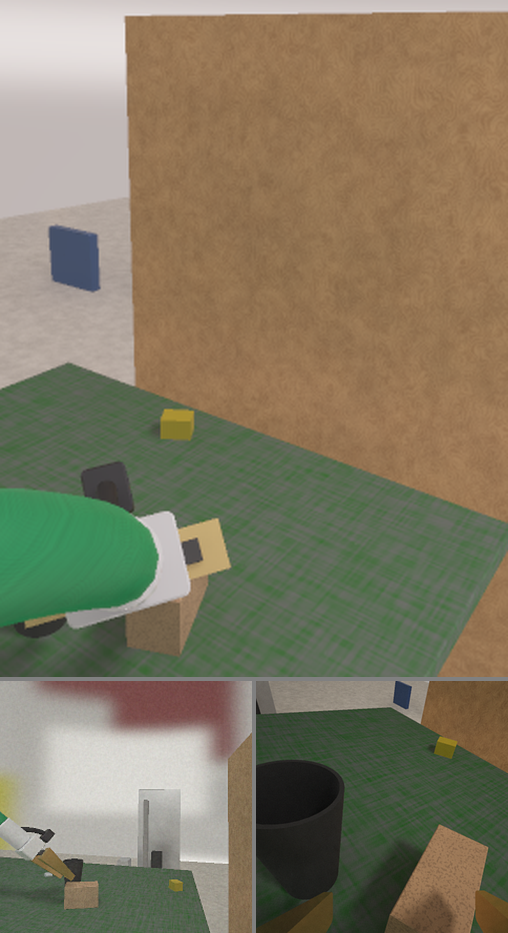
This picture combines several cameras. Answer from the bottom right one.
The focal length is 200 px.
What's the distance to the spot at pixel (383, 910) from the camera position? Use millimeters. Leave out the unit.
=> 178
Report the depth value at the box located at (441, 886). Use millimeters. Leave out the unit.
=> 134
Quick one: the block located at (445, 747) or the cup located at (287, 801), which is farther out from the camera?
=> block
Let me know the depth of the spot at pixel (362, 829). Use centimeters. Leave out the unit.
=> 24.7
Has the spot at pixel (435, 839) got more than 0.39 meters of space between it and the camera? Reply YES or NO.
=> NO.
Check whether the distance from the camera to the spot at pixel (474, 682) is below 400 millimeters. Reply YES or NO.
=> NO.
